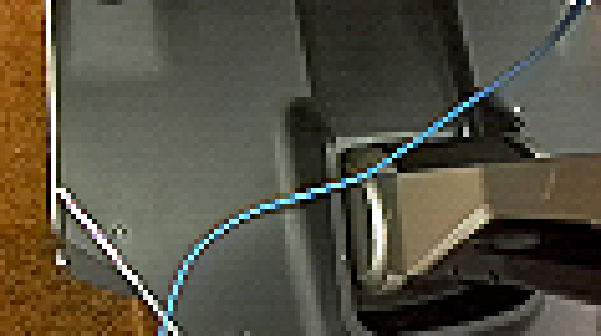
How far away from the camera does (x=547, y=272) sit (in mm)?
234

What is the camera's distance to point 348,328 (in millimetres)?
377

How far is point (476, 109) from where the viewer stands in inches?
19.31

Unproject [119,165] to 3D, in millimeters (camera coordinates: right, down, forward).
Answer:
(-148, -2, 382)

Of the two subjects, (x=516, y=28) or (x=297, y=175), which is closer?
(x=297, y=175)

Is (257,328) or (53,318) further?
(53,318)

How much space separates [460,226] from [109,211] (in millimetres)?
267

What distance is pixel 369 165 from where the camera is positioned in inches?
13.87

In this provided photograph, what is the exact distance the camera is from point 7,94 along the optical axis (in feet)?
2.06

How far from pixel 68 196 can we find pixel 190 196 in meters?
0.09

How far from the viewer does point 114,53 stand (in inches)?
15.60

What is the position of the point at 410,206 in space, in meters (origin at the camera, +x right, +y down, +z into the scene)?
(0.074, 0.026, 0.311)

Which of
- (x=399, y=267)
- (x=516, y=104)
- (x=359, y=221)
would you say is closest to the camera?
(x=399, y=267)

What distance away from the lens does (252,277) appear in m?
0.38

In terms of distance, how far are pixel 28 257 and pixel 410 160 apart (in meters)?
0.53

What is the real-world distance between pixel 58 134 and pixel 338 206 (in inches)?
9.15

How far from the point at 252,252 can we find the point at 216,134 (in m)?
0.10

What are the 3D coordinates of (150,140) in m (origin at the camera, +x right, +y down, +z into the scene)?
(-0.126, -0.024, 0.390)

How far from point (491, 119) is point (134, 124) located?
352 mm

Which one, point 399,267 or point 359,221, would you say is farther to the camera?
point 359,221

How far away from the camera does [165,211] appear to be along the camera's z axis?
1.250 ft

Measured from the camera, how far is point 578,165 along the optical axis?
203 millimetres

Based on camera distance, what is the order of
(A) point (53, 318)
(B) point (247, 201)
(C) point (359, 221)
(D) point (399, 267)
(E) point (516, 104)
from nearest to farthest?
(D) point (399, 267) → (C) point (359, 221) → (B) point (247, 201) → (E) point (516, 104) → (A) point (53, 318)
